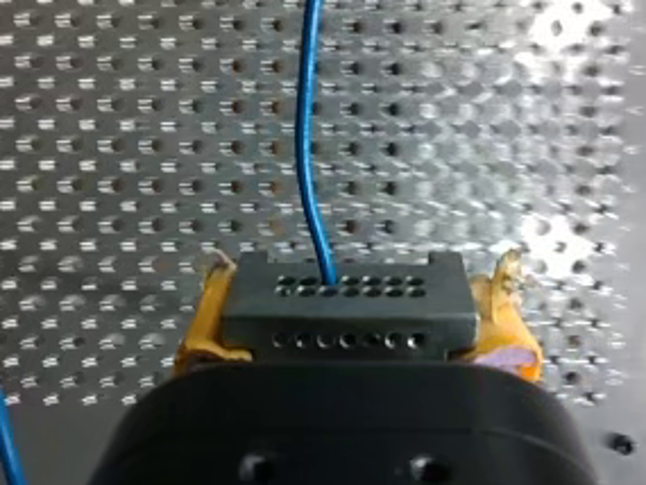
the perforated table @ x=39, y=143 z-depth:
13.6 in
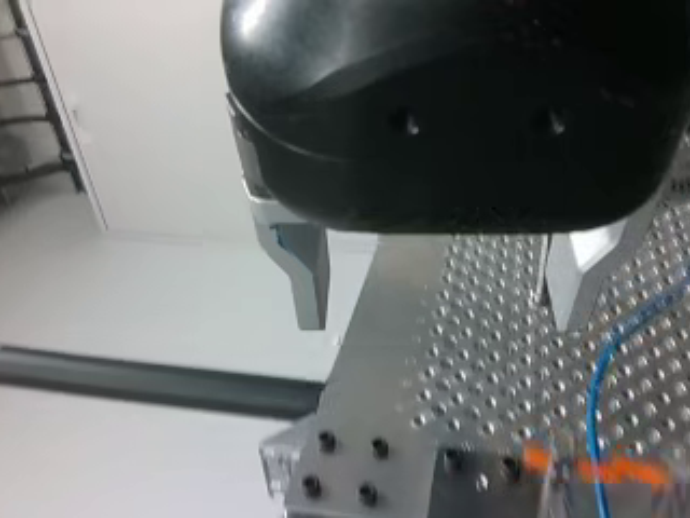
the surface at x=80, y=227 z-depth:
78.6 in
